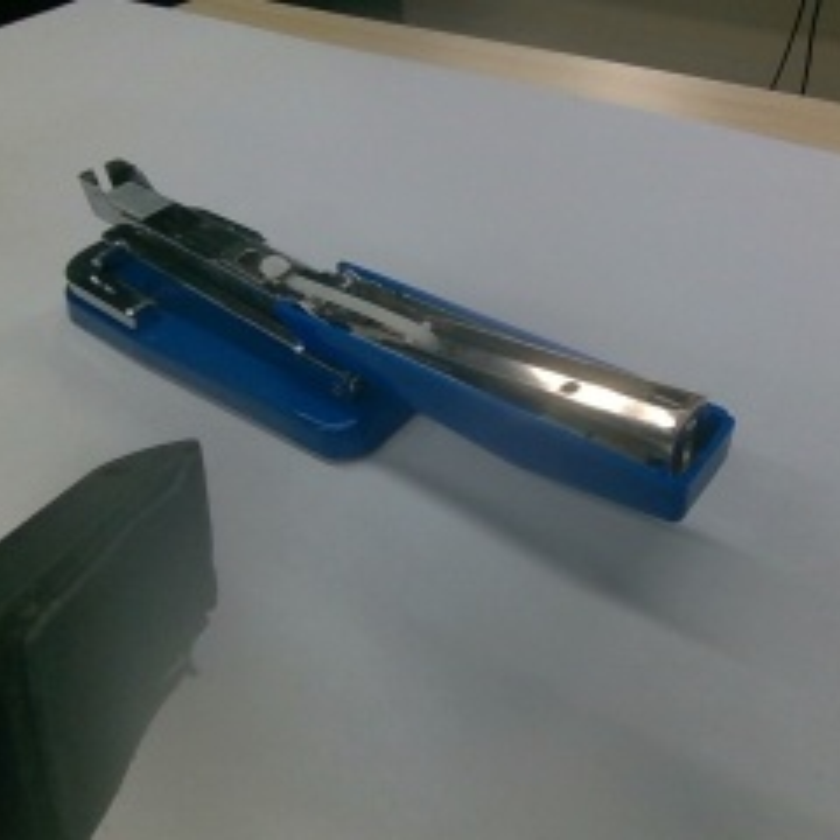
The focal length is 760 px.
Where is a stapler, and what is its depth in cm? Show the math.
Pixel: (379, 344)
Edges: (344, 458), (414, 287)
Apparent span = sqrt((414 - 344)^2 + (458 - 287)^2) = 185 px
Physical span ≈ 4.7 cm
Distance = focal length * physical span / apparent span = 760 * 4.7 / 185 = 19.3 cm
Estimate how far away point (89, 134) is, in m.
0.358
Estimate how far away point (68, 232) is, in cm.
29.1
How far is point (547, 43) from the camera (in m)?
1.474
